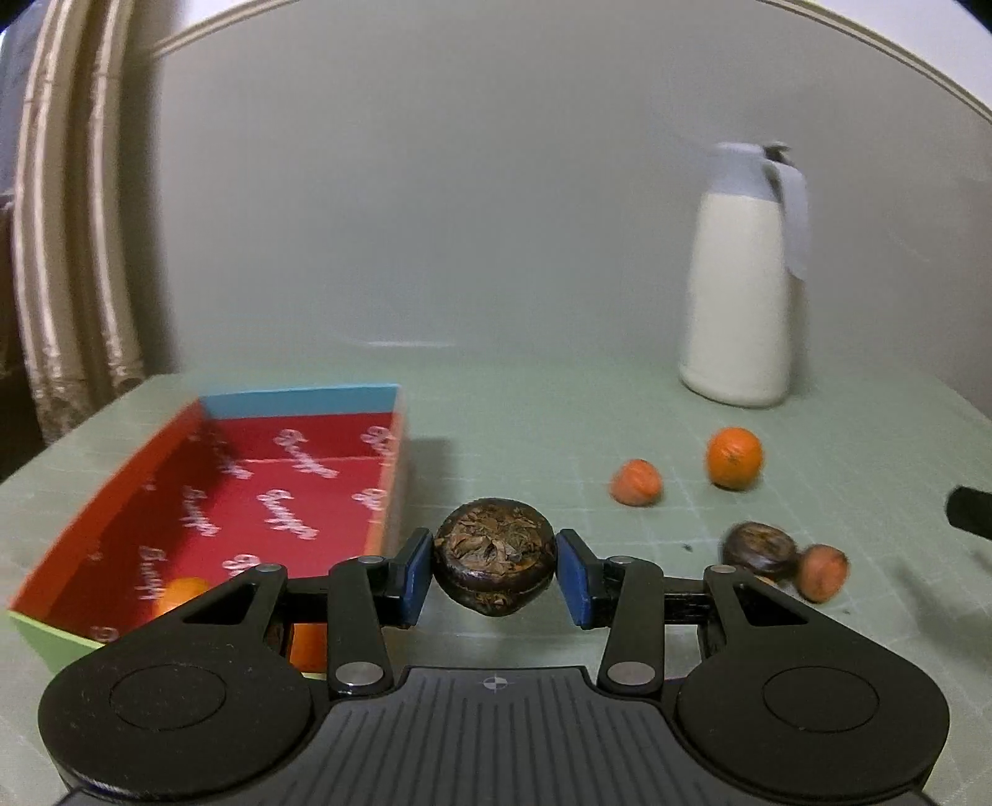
Sorting detections by x descending, would the red-lined box at (279, 496) come after or before an object sitting exactly at the image centre?
A: after
B: before
A
If an object sitting exactly at the photo's centre swapped places with the red-lined box at (279, 496), which way would the red-lined box at (279, 496) move, left or right?
A: right
B: left
A
